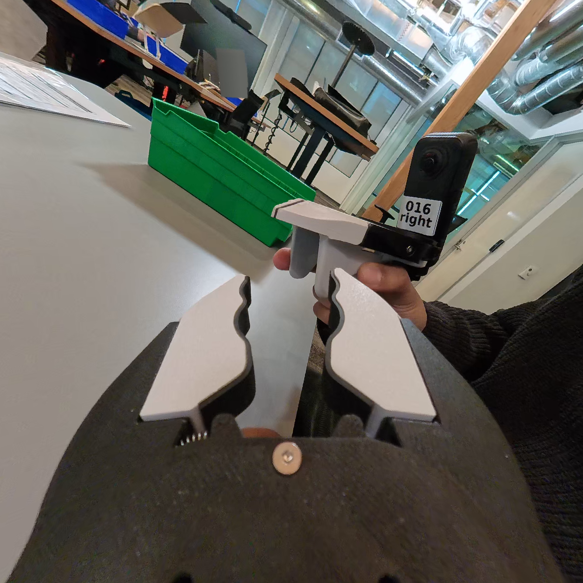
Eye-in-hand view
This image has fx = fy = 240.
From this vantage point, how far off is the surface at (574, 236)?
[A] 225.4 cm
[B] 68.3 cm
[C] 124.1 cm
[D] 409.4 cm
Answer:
[A]
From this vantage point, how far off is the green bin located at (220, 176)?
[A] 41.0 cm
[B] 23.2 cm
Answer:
[A]
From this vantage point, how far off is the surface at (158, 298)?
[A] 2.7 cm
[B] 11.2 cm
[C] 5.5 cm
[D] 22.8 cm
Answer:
[D]
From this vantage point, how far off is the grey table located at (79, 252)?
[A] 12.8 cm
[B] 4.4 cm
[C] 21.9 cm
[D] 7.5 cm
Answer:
[C]
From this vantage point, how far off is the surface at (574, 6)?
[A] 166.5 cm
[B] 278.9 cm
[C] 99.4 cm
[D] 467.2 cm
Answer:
[A]
